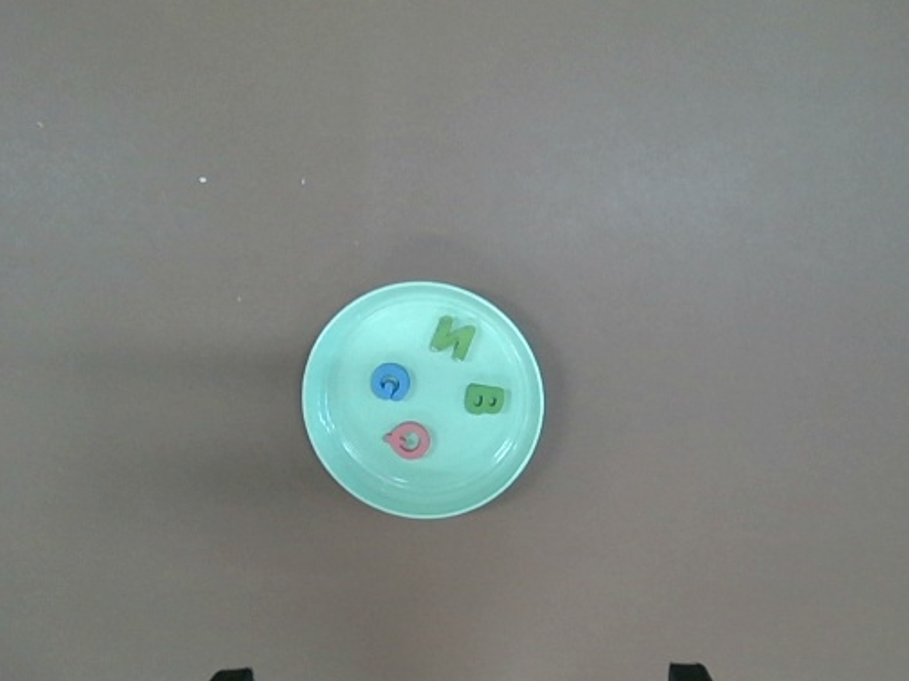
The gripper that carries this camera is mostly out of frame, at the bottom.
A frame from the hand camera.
How far is the small green letter @ <445, 338> in front of your fingers, counting only the direction they point?
a) 27.7 cm b) 43.0 cm
b)
In the direction the gripper is pointing, how far off is the green plate @ <421, 376>?
a) 71.0 cm b) 43.6 cm
b)
Is the arm lined up on the green plate @ <421, 376>, give or take 3.1 cm?
a) Yes b) No
b)
Does the small green letter @ <445, 338> sit on the left-hand side of the gripper in this picture?
a) No b) Yes
b)
